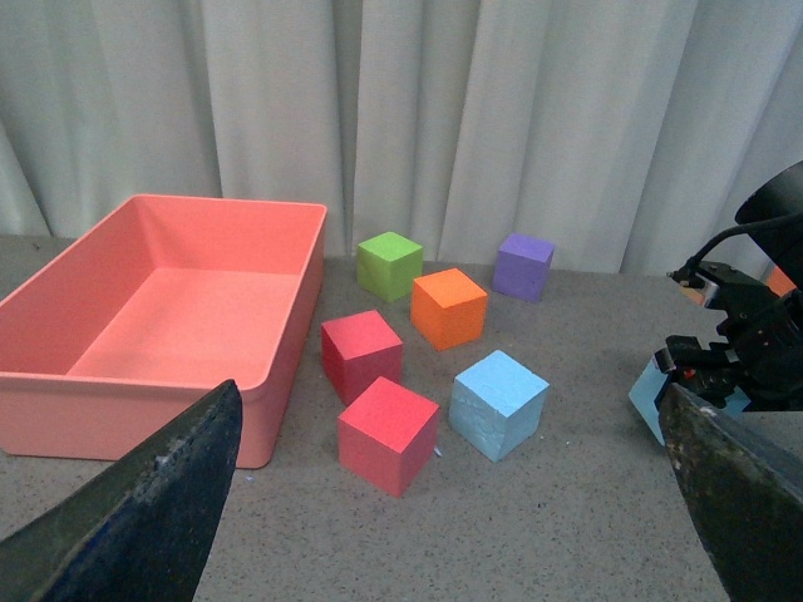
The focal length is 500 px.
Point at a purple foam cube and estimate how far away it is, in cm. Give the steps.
Pixel: (525, 256)
Opposite edges: (514, 297), (529, 237)
Size in the image = √((529 − 514)² + (297 − 237)²) = 62 px
True size ≈ 8.1 cm
Distance = focal length × true size ÷ size in the image = 500 × 8.1 ÷ 62 = 65.3 cm
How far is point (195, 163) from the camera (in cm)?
66.9
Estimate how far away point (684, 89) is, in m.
0.605
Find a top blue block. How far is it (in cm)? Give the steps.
Pixel: (506, 385)
Opposite edges: (478, 362), (527, 401)
Size in the image = √((527 − 478)² + (401 − 362)²) = 63 px
True size ≈ 5.6 cm
Distance = focal length × true size ÷ size in the image = 500 × 5.6 ÷ 63 = 44.4 cm
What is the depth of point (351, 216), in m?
0.702
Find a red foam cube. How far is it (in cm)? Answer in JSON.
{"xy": [360, 348], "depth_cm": 45.9}
